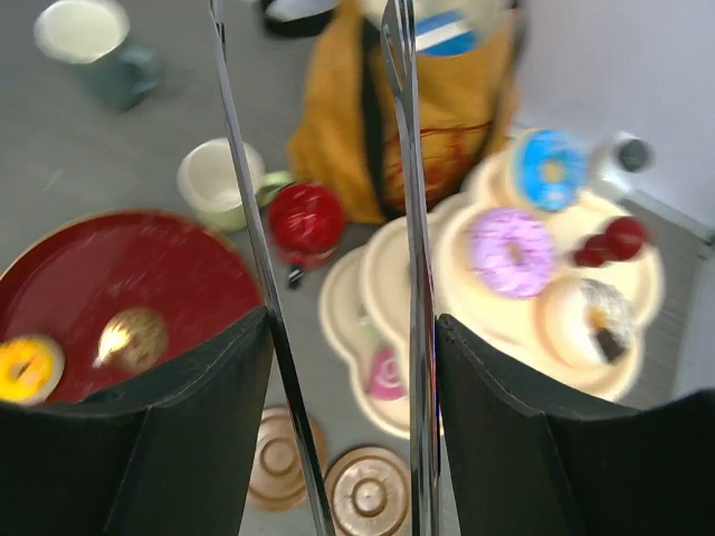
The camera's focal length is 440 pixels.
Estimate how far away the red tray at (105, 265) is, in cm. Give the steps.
Actual size ≈ 23.2 cm
Opposite edges: (32, 332), (226, 242)
Apparent size = √((226 - 32)² + (332 - 242)²) = 214 px
Depth = focal length · actual size / apparent size = 440 · 23.2 / 214 = 47.7 cm
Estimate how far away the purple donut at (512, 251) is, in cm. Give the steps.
Actual size ≈ 6.3 cm
Opposite edges: (512, 209), (512, 297)
Apparent size = 297 - 209 = 88 px
Depth = focal length · actual size / apparent size = 440 · 6.3 / 88 = 31.5 cm
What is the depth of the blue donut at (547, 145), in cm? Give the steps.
Actual size ≈ 5.6 cm
Opposite edges: (524, 145), (576, 198)
Apparent size = √((576 - 524)² + (198 - 145)²) = 74 px
Depth = focal length · actual size / apparent size = 440 · 5.6 / 74 = 33.3 cm
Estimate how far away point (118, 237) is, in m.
0.521
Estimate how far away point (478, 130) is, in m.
0.412
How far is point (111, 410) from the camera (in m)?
0.062
